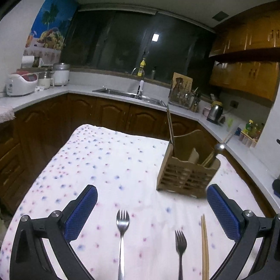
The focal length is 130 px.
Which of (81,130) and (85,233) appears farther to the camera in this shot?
(81,130)

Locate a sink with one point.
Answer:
(128, 93)

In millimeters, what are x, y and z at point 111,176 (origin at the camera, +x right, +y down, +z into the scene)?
(-86, 107, 382)

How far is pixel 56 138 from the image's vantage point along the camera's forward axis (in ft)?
4.102

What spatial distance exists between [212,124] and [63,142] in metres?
1.729

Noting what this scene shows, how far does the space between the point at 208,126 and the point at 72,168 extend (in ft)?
3.877

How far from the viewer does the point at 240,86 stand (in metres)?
1.003

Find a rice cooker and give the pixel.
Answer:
[20,83]

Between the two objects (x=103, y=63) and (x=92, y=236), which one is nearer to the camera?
(x=92, y=236)

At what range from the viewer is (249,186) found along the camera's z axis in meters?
0.492

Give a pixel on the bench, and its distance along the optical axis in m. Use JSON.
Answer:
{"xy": [111, 163], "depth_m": 0.432}

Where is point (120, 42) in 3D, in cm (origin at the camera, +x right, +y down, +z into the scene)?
(-33.1, -149.5, 161.6)

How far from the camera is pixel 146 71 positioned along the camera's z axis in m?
1.795

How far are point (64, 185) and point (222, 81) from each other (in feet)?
6.193

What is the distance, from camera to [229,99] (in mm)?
1606

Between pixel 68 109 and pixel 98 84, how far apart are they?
64.6cm

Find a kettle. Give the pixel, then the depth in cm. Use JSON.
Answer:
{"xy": [215, 111], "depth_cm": 135.4}

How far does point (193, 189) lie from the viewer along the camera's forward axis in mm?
356

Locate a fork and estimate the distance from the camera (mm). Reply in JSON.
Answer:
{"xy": [122, 232], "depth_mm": 229}

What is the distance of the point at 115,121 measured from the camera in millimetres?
1374

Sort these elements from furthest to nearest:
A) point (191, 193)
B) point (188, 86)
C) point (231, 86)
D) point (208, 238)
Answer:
1. point (188, 86)
2. point (231, 86)
3. point (191, 193)
4. point (208, 238)

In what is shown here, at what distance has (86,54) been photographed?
1671 millimetres
